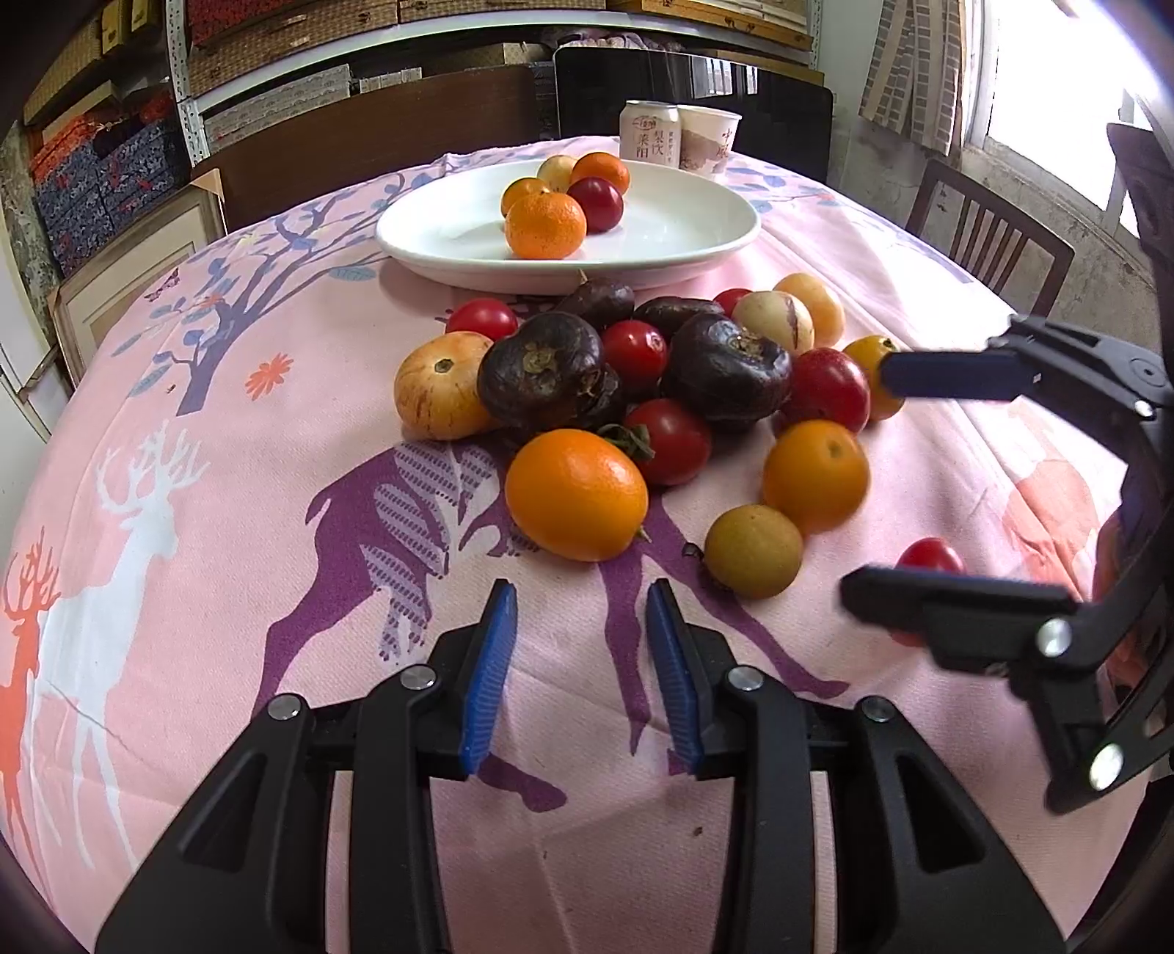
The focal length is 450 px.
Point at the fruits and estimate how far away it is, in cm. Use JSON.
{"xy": [646, 410], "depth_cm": 14.0}
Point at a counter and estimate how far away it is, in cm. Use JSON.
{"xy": [221, 514], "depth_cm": 14.4}
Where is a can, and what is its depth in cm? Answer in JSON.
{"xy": [650, 133], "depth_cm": 34.8}
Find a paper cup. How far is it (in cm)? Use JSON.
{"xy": [707, 140], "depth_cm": 36.2}
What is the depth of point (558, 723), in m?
0.107
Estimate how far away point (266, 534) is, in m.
0.140
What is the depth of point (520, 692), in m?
0.112
